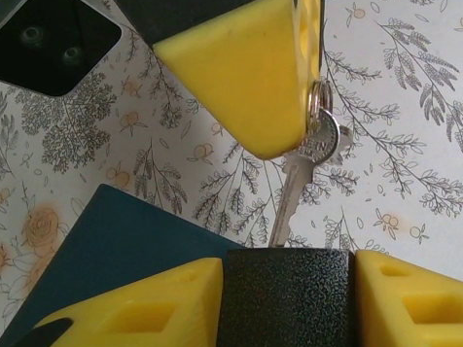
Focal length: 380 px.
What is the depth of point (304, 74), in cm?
9.6
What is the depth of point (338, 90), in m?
0.256
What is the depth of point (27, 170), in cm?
29.1
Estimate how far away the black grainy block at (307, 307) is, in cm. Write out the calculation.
True size ≈ 3.0 cm
Endpoints: (221, 307), (356, 307)
Apparent size = 356 - 221 = 135 px
Distance = focal length · true size / apparent size = 380 · 3.0 / 135 = 8.4 cm
